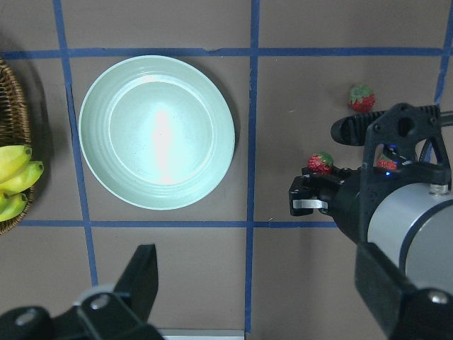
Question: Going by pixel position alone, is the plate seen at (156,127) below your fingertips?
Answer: No

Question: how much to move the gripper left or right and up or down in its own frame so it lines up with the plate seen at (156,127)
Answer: 117 mm left / 34 mm up

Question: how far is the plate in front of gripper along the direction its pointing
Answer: About 287 mm

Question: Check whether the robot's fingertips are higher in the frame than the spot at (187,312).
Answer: Yes

